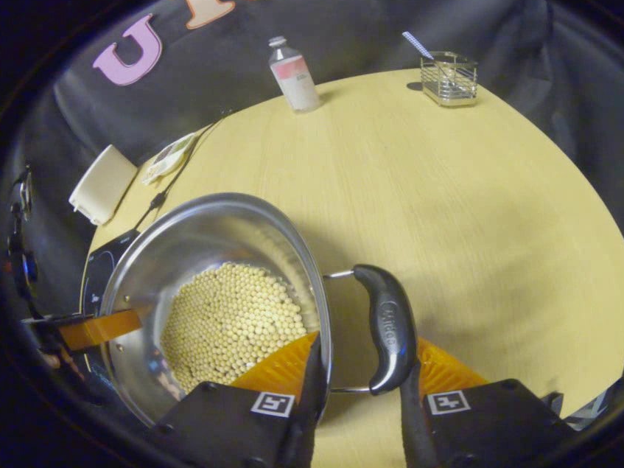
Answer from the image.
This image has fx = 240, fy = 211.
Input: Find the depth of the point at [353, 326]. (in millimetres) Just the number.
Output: 176
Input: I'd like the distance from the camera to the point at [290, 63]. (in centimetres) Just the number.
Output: 33.4
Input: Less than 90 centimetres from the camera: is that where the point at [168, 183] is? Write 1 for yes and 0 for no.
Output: 1
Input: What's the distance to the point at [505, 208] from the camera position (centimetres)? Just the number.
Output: 18.0
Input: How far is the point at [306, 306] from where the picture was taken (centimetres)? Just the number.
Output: 17.9
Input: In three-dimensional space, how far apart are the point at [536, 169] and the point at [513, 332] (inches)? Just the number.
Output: 9.1
